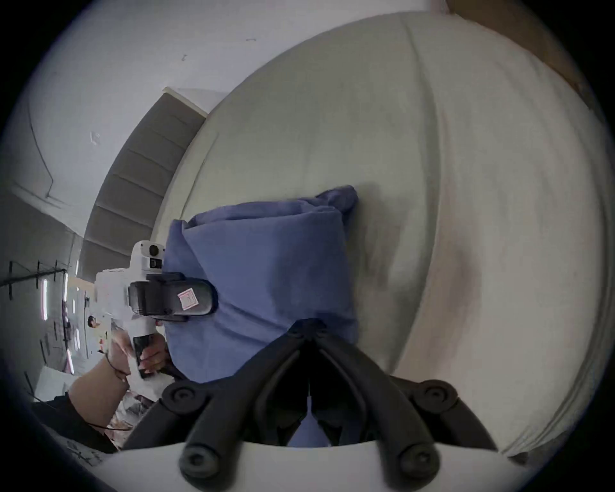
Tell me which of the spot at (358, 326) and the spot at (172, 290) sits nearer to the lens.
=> the spot at (358, 326)
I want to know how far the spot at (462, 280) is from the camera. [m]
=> approx. 0.081 metres
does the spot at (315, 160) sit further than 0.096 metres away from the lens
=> yes
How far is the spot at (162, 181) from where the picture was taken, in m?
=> approx. 0.703 metres
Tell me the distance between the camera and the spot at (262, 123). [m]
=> approx. 0.270 metres
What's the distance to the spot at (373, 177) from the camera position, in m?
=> approx. 0.129 metres
